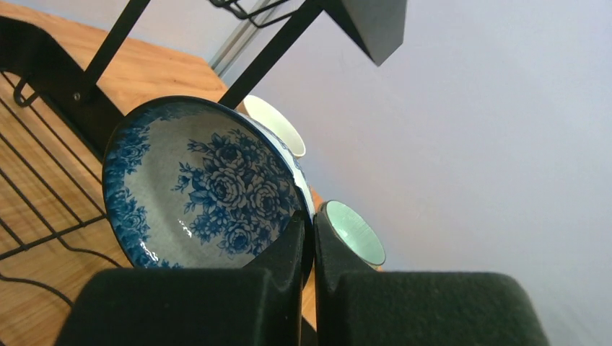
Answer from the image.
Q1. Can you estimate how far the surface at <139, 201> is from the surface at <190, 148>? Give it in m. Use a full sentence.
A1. The Euclidean distance from the surface at <190, 148> to the surface at <139, 201> measures 0.043 m.

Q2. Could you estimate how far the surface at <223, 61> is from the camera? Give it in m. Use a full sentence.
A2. By my estimate, the surface at <223, 61> is 0.684 m from the camera.

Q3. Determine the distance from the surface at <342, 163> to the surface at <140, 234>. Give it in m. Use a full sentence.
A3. The surface at <342, 163> and the surface at <140, 234> sit about 0.512 m from each other.

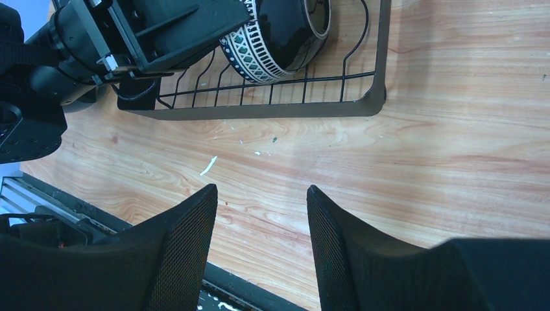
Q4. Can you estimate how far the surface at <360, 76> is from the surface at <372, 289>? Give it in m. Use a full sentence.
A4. The Euclidean distance from the surface at <372, 289> to the surface at <360, 76> measures 0.209 m.

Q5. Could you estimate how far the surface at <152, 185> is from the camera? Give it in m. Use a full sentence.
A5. By my estimate, the surface at <152, 185> is 0.391 m from the camera.

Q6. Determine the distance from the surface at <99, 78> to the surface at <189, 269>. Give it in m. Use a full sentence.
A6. The surface at <99, 78> and the surface at <189, 269> sit about 0.207 m from each other.

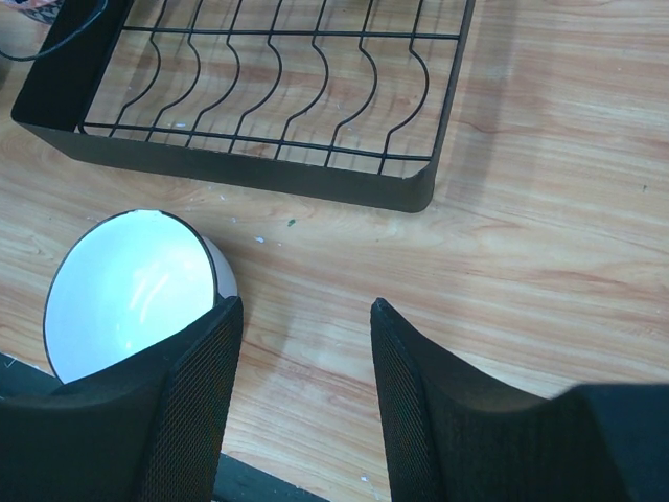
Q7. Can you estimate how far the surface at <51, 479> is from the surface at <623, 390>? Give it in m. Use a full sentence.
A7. The Euclidean distance from the surface at <623, 390> to the surface at <51, 479> measures 0.059 m.

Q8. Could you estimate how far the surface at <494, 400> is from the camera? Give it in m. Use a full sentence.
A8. By my estimate, the surface at <494, 400> is 0.067 m from the camera.

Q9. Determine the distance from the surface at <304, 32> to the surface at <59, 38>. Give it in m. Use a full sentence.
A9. The surface at <304, 32> and the surface at <59, 38> sit about 0.180 m from each other.

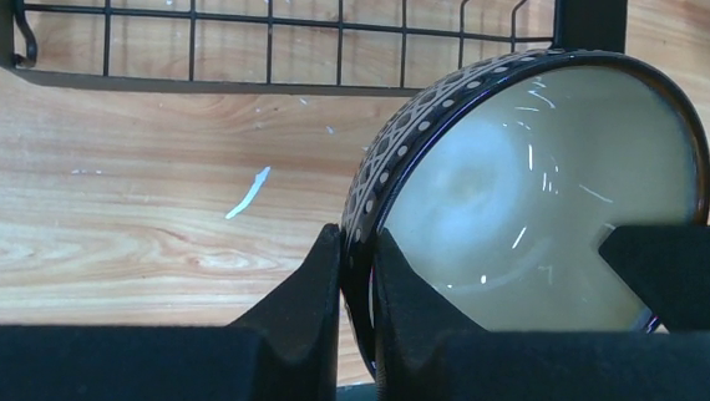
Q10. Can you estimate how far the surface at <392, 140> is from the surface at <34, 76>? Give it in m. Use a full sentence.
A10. The Euclidean distance from the surface at <34, 76> to the surface at <392, 140> measures 0.179 m.

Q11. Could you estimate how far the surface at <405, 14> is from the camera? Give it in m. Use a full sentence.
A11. By my estimate, the surface at <405, 14> is 0.297 m from the camera.

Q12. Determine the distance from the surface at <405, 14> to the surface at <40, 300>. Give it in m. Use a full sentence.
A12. The surface at <405, 14> and the surface at <40, 300> sit about 0.236 m from each other.

